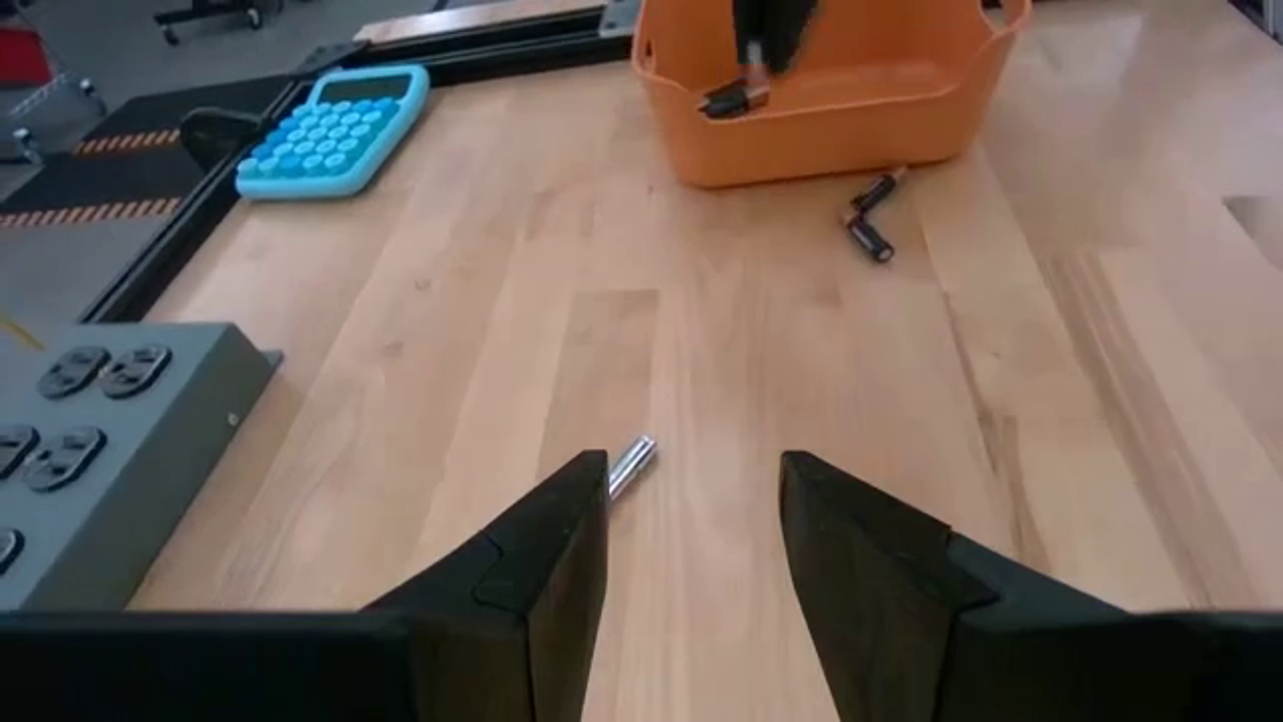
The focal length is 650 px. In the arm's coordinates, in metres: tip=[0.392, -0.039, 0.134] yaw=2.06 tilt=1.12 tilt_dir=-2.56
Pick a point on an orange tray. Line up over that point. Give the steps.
Orange tray: pixel (933, 63)
Where the gripper would land: (755, 719)
Gap right in the image ≈ 0.157 m
Gap up in the image ≈ 0.370 m
Image right, in the arm's axes = (cos(yaw), sin(yaw)) = (cos(2.06), sin(2.06)) = (-0.470, 0.883)
Image up, in the arm's axes = (-sin(yaw), cos(yaw)) = (-0.883, -0.470)
Move = gap right × image right + gap up × image up = 0.157 × (-0.470, 0.883) + 0.370 × (-0.883, -0.470) = (-0.400, -0.035) m
Target = tip + move = (0.392, -0.039) + (-0.400, -0.035) = (-0.008, -0.074) m
Distance to move = √((-0.400)² + (-0.035)²) = 0.402 m
Lined up before moving (within 0.02 m)? 0.402 ≥ 0.02, so no
